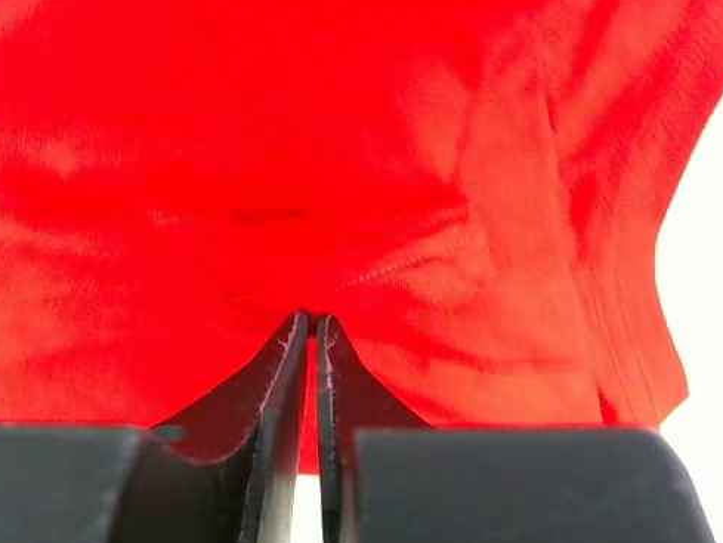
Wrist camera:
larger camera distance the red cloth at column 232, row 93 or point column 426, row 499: red cloth at column 232, row 93
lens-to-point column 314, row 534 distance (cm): 23
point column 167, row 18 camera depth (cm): 15
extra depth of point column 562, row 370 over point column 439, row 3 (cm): 4
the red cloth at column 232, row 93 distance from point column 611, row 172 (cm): 11
